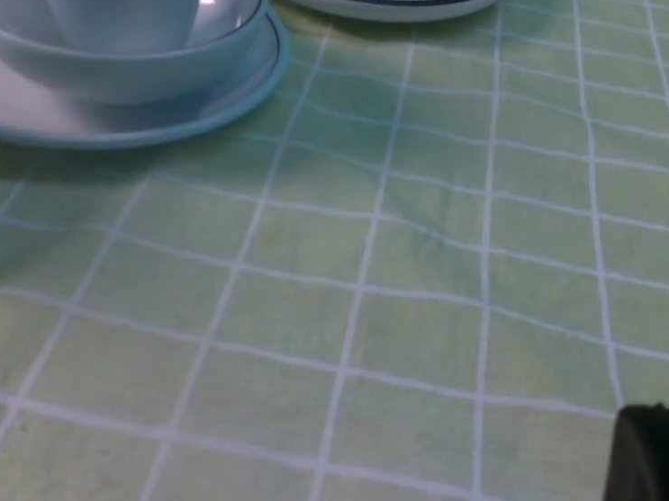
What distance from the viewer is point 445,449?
0.858ft

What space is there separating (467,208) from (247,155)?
0.331ft

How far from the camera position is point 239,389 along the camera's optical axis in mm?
272

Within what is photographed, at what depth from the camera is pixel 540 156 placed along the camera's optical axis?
39.2 cm

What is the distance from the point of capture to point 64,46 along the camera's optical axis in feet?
1.231

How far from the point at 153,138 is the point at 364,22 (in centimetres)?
18.4

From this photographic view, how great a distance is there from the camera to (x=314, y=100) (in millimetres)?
407

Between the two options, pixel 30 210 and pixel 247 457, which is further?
pixel 30 210

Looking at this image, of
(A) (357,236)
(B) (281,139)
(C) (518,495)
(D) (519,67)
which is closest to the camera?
(C) (518,495)

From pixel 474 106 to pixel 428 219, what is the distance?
100 millimetres

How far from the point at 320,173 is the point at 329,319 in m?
0.088

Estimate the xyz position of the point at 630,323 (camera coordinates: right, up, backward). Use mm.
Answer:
(116, -28, -314)

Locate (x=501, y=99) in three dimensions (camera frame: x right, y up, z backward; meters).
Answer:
(0.088, 0.080, -0.427)

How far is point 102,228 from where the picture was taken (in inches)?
12.66

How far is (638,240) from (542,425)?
0.396 feet

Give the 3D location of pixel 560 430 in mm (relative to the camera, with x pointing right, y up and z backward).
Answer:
(76, -61, -272)

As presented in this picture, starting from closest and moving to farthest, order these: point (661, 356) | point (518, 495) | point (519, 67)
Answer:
point (518, 495)
point (661, 356)
point (519, 67)

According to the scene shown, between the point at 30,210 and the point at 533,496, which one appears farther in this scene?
the point at 30,210

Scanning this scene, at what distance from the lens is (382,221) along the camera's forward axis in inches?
13.48

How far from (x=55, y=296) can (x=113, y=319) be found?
0.023m

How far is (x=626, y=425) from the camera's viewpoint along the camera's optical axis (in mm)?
105

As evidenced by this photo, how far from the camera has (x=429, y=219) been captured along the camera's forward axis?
13.67 inches
